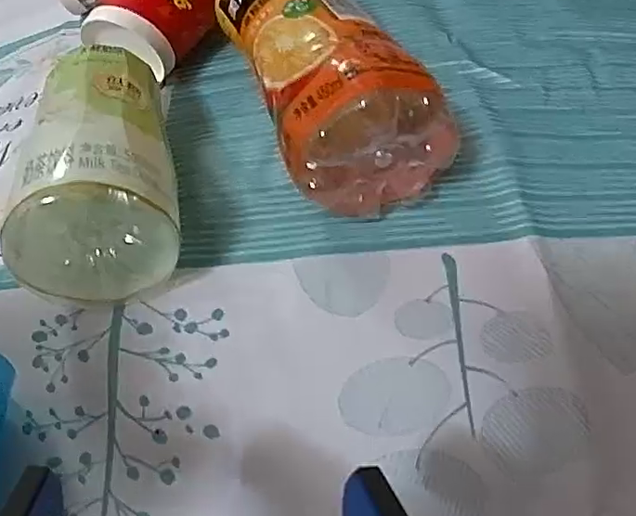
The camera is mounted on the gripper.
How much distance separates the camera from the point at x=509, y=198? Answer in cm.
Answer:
about 21.9 cm
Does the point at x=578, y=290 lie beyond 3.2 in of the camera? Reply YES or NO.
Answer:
YES
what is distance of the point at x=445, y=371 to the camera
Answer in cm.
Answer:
about 18.4 cm
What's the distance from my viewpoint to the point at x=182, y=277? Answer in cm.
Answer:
about 21.7 cm
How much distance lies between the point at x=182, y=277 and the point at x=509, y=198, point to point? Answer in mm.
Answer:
about 134 mm
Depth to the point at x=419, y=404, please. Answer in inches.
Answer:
about 7.0 in
